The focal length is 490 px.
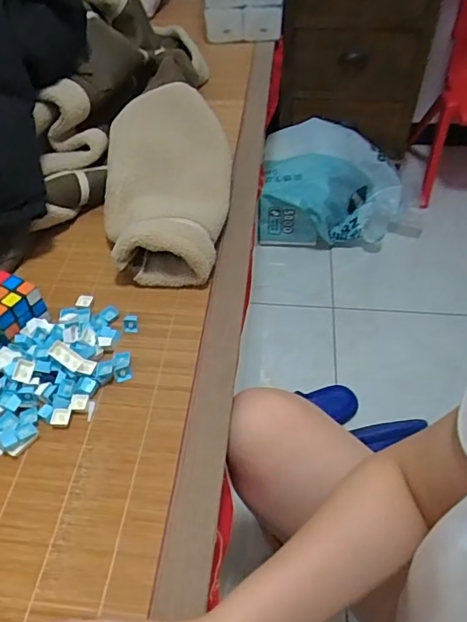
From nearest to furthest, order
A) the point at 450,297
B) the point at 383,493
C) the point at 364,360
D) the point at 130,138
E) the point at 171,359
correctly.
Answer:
the point at 383,493
the point at 171,359
the point at 130,138
the point at 364,360
the point at 450,297

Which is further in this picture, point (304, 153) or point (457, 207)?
point (457, 207)

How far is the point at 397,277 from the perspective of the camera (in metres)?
1.342

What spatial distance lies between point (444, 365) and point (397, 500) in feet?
2.647

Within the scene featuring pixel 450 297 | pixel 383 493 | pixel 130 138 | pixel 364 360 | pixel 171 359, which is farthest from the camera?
pixel 450 297

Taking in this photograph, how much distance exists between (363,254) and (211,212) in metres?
0.816

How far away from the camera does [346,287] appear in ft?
4.302

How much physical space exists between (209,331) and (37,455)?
232mm

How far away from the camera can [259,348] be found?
1172 mm

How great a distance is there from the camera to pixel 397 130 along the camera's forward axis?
157.7 centimetres

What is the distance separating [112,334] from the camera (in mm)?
583

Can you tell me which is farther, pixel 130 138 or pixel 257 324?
pixel 257 324

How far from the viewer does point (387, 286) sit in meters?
1.315

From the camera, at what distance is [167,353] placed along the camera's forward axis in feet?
1.891

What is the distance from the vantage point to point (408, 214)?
4.897 feet

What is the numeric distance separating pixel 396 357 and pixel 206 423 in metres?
0.741

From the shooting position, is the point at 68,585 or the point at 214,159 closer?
the point at 68,585

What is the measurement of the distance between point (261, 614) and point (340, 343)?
2.898 feet

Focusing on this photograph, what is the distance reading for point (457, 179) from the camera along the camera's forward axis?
5.734ft

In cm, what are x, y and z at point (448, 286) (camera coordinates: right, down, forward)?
(57.5, -6.7, 131.3)

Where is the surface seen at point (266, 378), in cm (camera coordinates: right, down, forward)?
(7.4, 14.9, 108.8)

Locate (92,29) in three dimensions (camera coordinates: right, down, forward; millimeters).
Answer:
(-242, -484, 842)

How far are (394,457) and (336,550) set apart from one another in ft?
0.291
